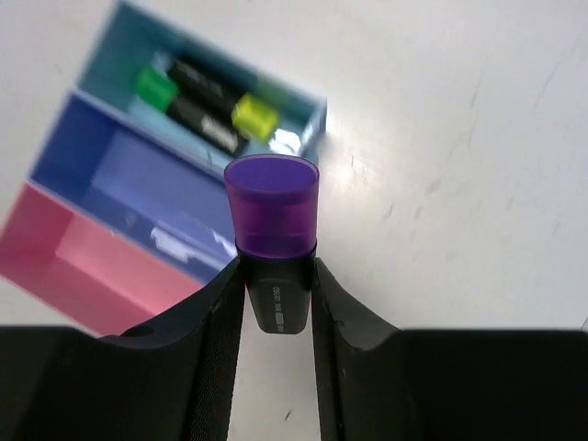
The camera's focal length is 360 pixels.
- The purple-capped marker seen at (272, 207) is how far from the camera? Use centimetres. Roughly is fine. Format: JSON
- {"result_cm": 11}
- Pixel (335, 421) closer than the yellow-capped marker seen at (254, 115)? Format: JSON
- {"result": true}
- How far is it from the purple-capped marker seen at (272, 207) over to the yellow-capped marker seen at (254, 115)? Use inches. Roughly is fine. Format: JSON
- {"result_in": 8}
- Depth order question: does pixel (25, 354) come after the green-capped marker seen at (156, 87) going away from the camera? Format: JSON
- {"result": false}
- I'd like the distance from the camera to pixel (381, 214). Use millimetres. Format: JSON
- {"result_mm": 306}
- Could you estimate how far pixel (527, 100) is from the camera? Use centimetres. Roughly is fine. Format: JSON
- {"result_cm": 29}
